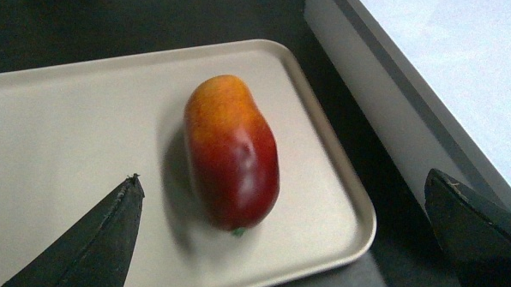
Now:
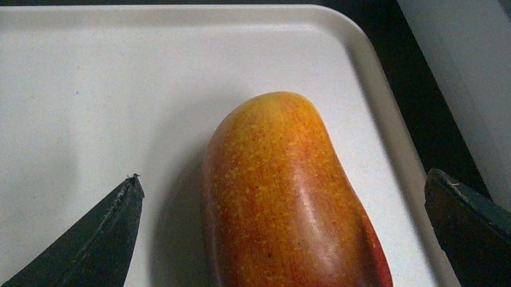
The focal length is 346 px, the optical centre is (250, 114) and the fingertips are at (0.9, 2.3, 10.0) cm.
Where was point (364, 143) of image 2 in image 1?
[292, 110]
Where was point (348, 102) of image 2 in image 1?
[282, 90]
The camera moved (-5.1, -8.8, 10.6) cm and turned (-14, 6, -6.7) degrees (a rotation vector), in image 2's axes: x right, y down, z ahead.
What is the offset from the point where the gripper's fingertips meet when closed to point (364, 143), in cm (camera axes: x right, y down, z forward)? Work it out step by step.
Same point in image 1: (292, 110)
Lens distortion: small
Corrected for the turn = (292, 110) rotated by (14, -6, 6.7) degrees = (261, 27)
Parallax in y = 27 - 143 = -116 px
Pixels from centre = 27 - 114 = -87 px
Depth = (focal length · move down - pixels from centre · move ahead) / parallax = (346 · (-8.8) - (-87) · 10.6) / (-116) = (-3044.8 - (-922.2)) / (-116) = -2122.6 / (-116) = 18.3 cm
Right of the camera = (x - centre x) · depth / focal length = (364 - 250) · 18.3 / 346 = 6.0 cm
Down from the camera = (y - centre y) · depth / focal length = (143 - 114) · 18.3 / 346 = 1.5 cm
Offset = (right, down, depth) - fingertips = (6.0, 1.5, 18.3) - (0.9, 2.3, 10.0) = (5.1, -0.8, 8.3) cm
Would the fingertips close on that exact spot? no
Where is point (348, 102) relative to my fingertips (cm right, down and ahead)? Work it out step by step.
Same point in image 1: (282, 90)
Lens distortion: small
Corrected for the turn = (282, 90) rotated by (14, -6, 6.7) degrees = (254, 4)
Parallax in y = 4 - 102 = -98 px
Pixels from centre = 4 - 114 = -110 px
Depth = (focal length · move down - pixels from centre · move ahead) / parallax = (346 · (-8.8) - (-110) · 10.6) / (-98) = (-3044.8 - (-1166)) / (-98) = -1878.8 / (-98) = 19.2 cm
Right of the camera = (x - centre x) · depth / focal length = (348 - 250) · 19.2 / 346 = 5.4 cm
Down from the camera = (y - centre y) · depth / focal length = (102 - 114) · 19.2 / 346 = -0.7 cm
Offset = (right, down, depth) - fingertips = (5.4, -0.7, 19.2) - (0.9, 2.3, 10.0) = (4.5, -3.0, 9.2) cm
Would the fingertips close on that exact spot? no
